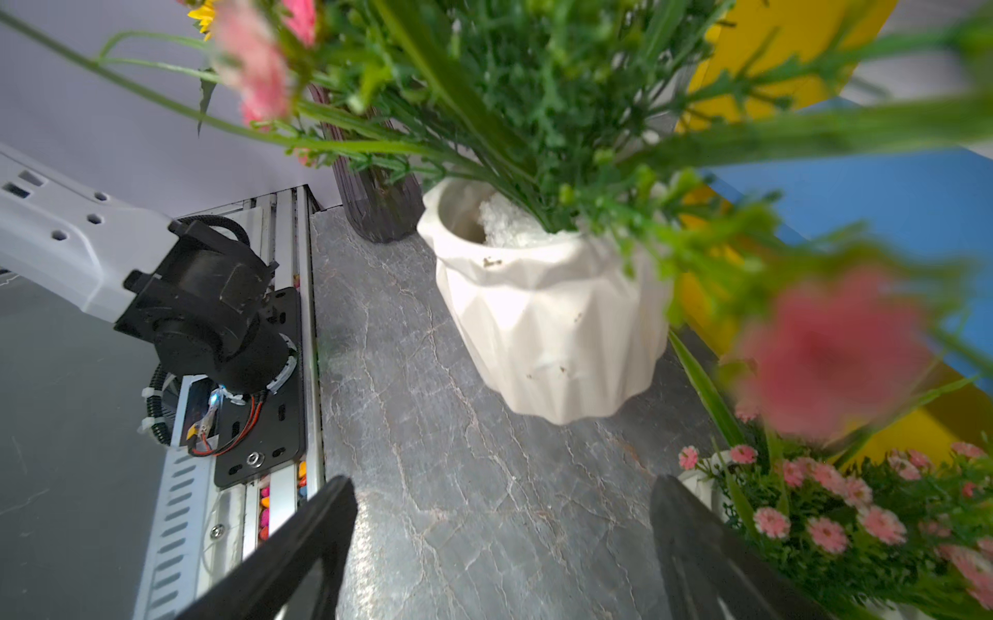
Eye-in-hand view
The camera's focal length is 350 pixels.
I need to move sideways to line up with the white flower pot at (563, 328), and the move is 2cm right.
Ignoring sideways offset, the white flower pot at (563, 328) is ahead of the fingertips along the gripper's axis by 3cm.
In the gripper's camera frame, the direction toward the white flower pot at (563, 328) is up.
